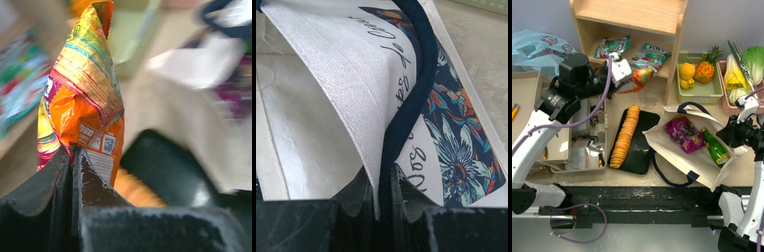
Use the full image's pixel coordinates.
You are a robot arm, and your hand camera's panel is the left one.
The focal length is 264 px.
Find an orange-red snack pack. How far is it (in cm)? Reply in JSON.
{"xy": [84, 81], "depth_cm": 13.6}
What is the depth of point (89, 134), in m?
0.143
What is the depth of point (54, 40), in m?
0.446
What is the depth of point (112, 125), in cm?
15.7
